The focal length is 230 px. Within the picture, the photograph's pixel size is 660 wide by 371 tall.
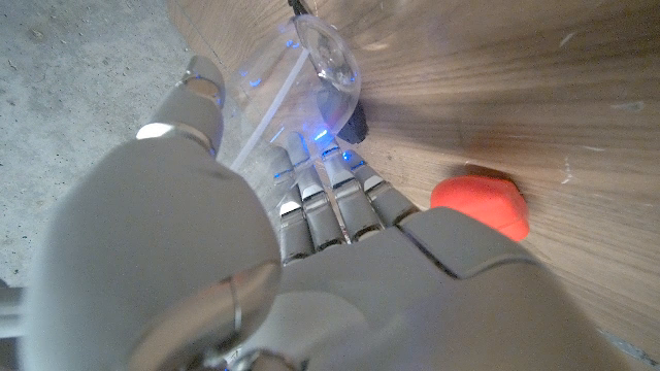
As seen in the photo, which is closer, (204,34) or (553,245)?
(553,245)

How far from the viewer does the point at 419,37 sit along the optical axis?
0.453ft

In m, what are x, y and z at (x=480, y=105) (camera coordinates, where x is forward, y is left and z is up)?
(0.139, -0.093, 0.047)

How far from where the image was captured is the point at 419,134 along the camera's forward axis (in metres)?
0.20

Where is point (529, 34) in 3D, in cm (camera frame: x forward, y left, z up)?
(10.0, -8.9, 6.2)

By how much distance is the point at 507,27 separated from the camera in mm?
104

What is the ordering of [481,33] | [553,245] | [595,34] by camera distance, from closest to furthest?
[595,34], [481,33], [553,245]

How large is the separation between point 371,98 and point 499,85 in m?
0.10

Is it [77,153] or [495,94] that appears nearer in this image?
[495,94]

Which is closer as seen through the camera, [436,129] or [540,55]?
[540,55]

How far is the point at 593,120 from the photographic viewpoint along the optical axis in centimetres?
10.4

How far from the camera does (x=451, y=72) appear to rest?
13.8cm

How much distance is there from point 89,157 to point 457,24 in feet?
2.93

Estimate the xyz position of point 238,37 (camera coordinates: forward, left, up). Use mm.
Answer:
(349, 130, 213)

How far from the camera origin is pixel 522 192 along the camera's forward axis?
15.9 cm

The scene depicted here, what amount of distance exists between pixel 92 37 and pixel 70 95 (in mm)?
147

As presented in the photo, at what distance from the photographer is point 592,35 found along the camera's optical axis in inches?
3.43

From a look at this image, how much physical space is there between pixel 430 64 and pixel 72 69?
2.820ft

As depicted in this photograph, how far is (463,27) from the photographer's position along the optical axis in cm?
11.7

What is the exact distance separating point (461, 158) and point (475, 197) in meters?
0.04

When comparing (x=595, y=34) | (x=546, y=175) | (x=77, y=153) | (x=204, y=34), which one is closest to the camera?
(x=595, y=34)

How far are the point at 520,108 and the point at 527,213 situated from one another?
7.1 centimetres

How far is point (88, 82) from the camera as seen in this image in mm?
607
